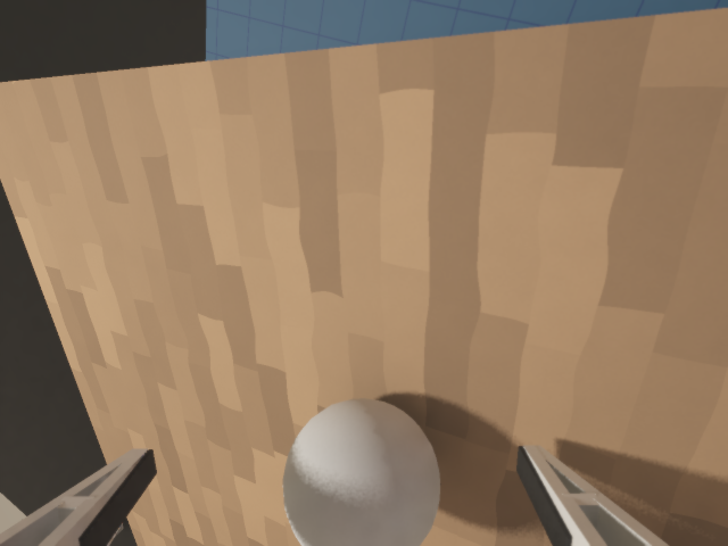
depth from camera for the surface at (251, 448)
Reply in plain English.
Estimated at 15.9 cm.
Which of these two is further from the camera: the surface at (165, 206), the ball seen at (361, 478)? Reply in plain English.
The farther one is the surface at (165, 206).
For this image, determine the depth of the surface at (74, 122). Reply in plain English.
It's 13.6 cm away.
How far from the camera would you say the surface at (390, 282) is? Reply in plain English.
The surface at (390, 282) sits about 10.3 cm away.
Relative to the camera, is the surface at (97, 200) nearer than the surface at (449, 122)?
no
